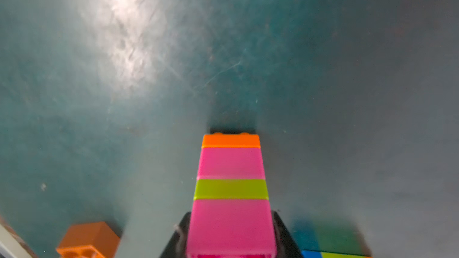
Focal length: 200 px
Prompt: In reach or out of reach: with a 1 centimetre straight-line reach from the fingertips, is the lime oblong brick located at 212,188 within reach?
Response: No.

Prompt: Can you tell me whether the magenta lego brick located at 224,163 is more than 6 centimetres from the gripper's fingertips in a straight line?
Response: No.

